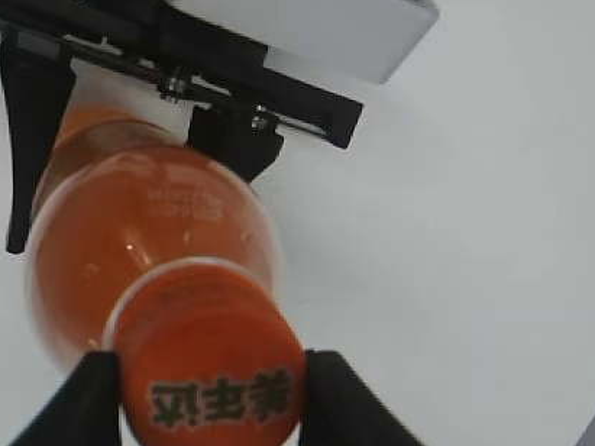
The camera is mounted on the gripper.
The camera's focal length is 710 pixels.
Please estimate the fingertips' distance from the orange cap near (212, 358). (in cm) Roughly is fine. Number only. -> 2
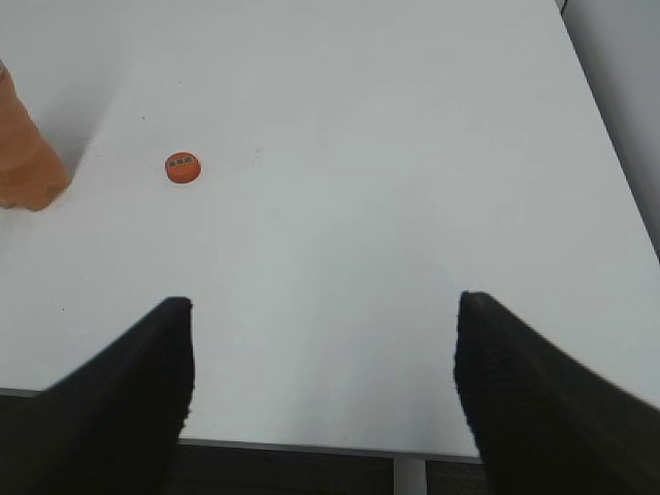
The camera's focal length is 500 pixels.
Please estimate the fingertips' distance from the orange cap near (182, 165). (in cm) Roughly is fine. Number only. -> 37
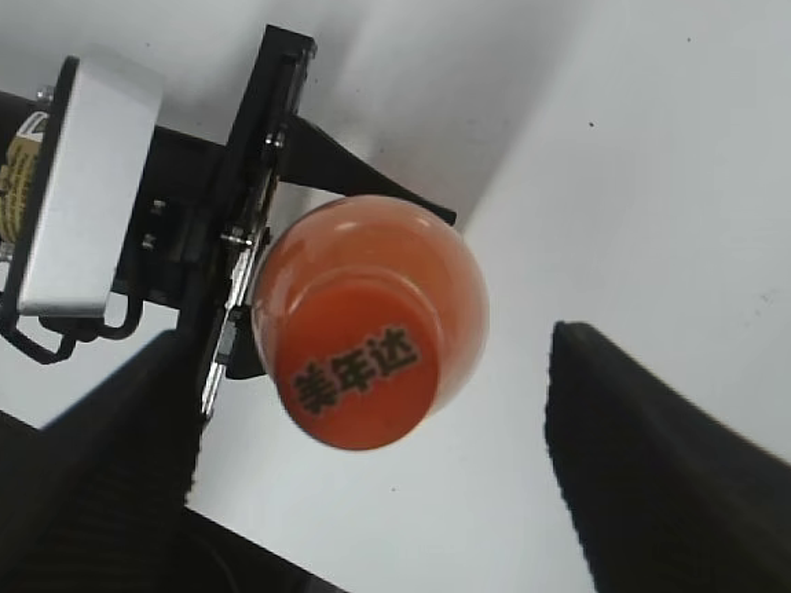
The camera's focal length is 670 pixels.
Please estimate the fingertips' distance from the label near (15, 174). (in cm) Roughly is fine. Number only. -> 18
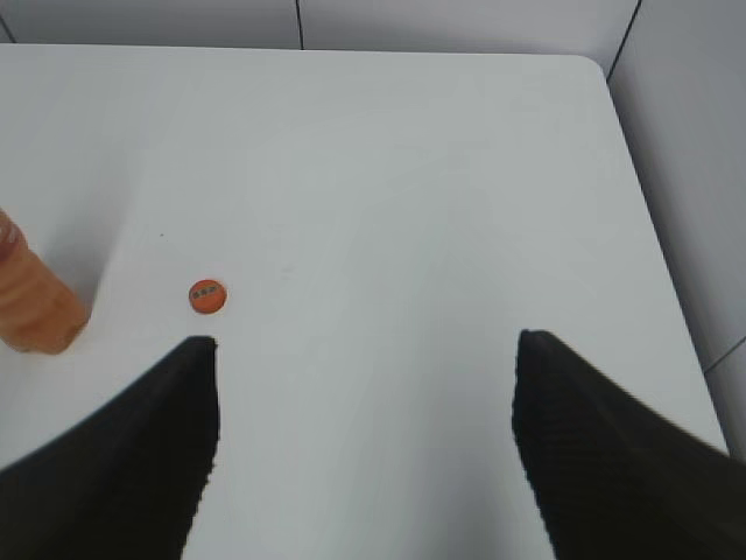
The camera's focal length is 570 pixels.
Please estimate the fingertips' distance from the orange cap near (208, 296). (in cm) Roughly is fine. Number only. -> 39
